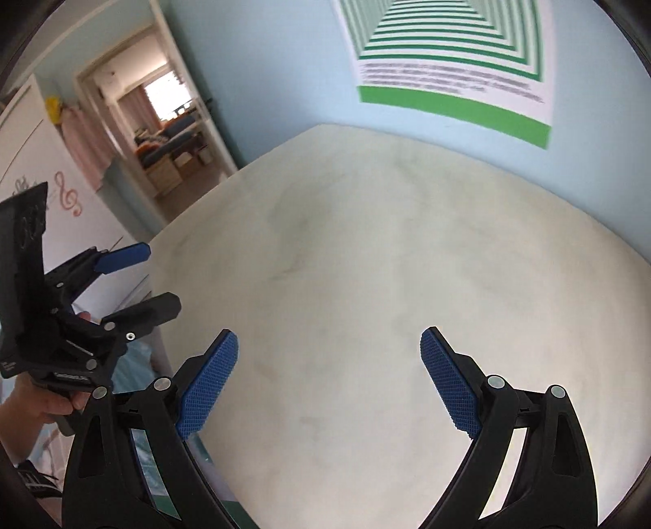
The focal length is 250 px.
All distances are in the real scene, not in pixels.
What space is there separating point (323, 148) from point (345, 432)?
0.64 m

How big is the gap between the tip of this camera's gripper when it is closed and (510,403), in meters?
0.09

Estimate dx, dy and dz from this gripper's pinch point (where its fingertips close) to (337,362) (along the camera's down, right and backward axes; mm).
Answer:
(73, 8, -138)

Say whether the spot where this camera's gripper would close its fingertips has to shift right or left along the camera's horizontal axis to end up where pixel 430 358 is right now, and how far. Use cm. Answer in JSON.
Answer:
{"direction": "right", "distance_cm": 4.5}

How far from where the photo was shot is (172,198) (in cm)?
287.6

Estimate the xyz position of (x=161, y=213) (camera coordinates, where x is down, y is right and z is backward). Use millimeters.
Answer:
(-515, -1663, -2042)

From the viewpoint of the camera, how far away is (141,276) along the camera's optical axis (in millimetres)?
1617

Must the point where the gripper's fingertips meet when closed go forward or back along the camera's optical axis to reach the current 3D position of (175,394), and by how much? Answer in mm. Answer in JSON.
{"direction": "back", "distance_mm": 63}

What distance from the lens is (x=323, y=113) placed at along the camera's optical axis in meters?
0.73

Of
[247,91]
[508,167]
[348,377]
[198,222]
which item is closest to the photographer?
[348,377]

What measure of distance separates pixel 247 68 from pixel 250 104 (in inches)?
9.06

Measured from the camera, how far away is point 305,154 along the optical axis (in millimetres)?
626

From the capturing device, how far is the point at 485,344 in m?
0.23

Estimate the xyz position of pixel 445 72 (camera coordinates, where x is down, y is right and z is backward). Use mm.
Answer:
(-393, 237, -350)

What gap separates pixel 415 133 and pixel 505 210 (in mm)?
320

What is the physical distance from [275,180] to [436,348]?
21.98 inches

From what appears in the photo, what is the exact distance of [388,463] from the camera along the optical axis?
0.594 feet

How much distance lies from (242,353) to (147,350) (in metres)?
1.30

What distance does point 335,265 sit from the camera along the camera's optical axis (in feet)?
1.17

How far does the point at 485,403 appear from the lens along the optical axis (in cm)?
6.3

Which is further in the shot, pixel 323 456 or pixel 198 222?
pixel 198 222

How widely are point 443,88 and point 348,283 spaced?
453 mm

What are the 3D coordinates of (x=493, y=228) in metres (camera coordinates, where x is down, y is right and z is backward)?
(-0.057, 0.255, -0.323)

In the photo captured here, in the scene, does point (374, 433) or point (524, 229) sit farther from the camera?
point (524, 229)

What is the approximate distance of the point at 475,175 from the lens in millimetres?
410

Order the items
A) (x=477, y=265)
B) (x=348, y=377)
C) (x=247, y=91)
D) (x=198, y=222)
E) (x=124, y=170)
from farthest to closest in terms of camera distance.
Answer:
(x=124, y=170)
(x=247, y=91)
(x=198, y=222)
(x=477, y=265)
(x=348, y=377)

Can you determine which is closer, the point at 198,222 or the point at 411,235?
the point at 411,235
